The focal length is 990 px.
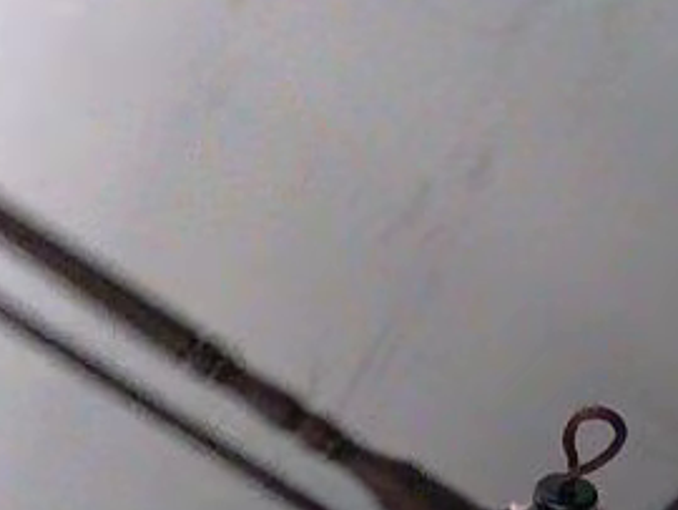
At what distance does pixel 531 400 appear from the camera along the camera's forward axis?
46.3cm

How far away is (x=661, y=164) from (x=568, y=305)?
0.077 m

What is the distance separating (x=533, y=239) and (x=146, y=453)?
10.28 inches

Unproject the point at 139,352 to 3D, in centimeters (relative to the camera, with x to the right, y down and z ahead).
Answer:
(-10.2, 5.2, 53.2)

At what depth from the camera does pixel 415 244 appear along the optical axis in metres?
0.451

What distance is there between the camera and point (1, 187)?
1.681 ft

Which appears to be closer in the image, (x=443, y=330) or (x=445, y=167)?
(x=445, y=167)

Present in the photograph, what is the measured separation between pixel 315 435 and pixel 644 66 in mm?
199

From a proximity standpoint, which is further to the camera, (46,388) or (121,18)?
(46,388)

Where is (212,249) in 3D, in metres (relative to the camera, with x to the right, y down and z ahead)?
(-0.059, -0.001, 0.488)

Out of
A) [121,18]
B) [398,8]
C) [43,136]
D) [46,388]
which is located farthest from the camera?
[46,388]

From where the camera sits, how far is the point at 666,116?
0.390 meters

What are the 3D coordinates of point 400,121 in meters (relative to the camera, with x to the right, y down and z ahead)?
(0.027, -0.056, 0.429)

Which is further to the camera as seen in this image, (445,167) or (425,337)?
(425,337)

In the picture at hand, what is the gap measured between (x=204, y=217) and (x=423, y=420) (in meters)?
0.143

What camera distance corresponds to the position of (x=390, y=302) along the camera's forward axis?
46.8cm

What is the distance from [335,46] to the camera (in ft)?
1.396

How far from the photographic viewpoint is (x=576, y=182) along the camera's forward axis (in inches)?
16.25

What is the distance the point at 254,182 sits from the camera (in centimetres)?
46.5

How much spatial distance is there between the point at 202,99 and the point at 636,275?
20.5 cm

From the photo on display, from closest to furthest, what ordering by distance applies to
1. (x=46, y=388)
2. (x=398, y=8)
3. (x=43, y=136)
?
(x=398, y=8), (x=43, y=136), (x=46, y=388)

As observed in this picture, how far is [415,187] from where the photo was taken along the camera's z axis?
43.9 centimetres

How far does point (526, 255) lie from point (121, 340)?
0.730 feet
